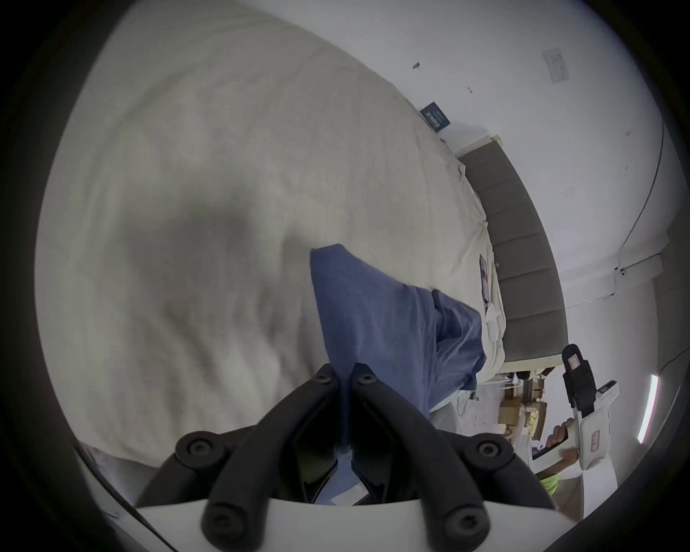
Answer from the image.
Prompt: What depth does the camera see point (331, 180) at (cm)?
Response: Point (331, 180) sits about 23.6 cm away.

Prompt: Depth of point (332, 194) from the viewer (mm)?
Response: Somewhere near 232 mm.

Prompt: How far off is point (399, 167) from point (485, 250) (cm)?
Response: Roughly 56.2 cm in a straight line.

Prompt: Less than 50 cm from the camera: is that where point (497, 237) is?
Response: no

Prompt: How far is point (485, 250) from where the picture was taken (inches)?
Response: Approximately 27.2 in.

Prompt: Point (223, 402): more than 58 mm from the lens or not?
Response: yes

